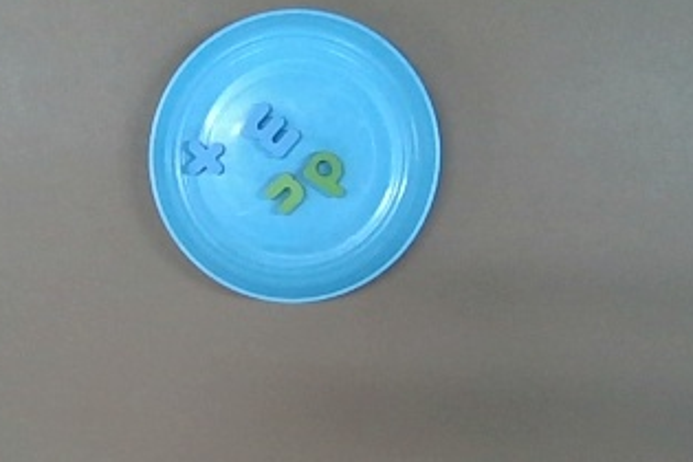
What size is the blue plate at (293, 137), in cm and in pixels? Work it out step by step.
Actual size ≈ 20.0 cm
Edge pixels: (294, 9), (294, 302)
Apparent size = 302 − 9 = 293 px
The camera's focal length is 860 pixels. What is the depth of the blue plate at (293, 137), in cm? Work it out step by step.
Distance = focal length × actual size ÷ apparent size = 860 × 20.0 ÷ 293 = 58.7 cm
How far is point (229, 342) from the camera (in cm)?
63.3
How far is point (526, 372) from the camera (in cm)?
63.0
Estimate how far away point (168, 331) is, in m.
0.633
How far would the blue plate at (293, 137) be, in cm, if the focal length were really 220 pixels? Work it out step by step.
Distance = focal length × actual size ÷ apparent size = 220 × 20.0 ÷ 293 = 15.0 cm
